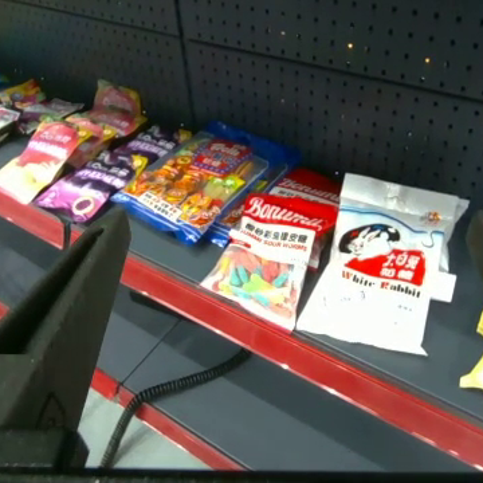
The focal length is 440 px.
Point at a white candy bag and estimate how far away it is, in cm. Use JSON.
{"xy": [376, 289], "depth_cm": 46.9}
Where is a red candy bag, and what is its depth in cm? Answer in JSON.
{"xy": [256, 275], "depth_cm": 50.8}
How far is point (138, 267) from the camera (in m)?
0.555
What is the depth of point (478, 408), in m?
0.412
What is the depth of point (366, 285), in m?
0.473
